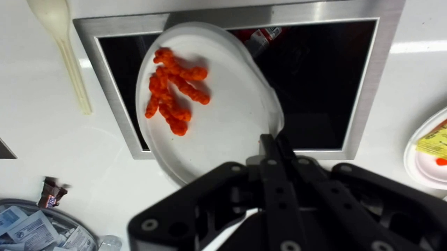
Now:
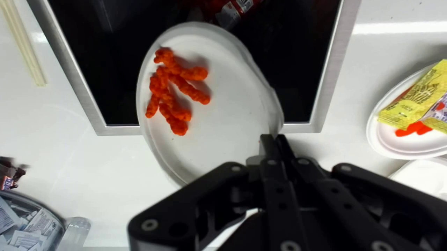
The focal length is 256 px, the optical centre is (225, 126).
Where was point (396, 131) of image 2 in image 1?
[436, 160]
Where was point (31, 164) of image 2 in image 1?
[72, 184]
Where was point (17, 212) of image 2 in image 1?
[57, 229]
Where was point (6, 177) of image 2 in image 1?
[50, 196]
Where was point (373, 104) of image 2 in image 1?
[411, 132]
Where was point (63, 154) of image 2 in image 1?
[101, 175]
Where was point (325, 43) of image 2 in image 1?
[358, 72]
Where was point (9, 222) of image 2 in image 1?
[50, 238]
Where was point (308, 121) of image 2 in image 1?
[340, 148]
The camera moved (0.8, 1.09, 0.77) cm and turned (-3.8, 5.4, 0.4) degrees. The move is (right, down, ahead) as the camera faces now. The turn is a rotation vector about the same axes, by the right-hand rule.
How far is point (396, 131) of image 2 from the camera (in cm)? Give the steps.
In image 1: (436, 160)
Lens distortion: small
With the camera's turn undone = (436, 160) rotated by (3.8, -5.4, -0.4) degrees = (397, 140)
Shift in y = 140 - 131 = 9 px, too small to triangulate
Depth ≈ 31.6 cm
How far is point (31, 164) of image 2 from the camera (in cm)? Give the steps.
In image 1: (72, 184)
Lens distortion: small
With the camera's turn undone = (72, 184) rotated by (3.8, -5.4, -0.4) degrees = (40, 171)
Shift in x = 40 - 31 = 9 px, too small to triangulate
Depth ≈ 38.2 cm
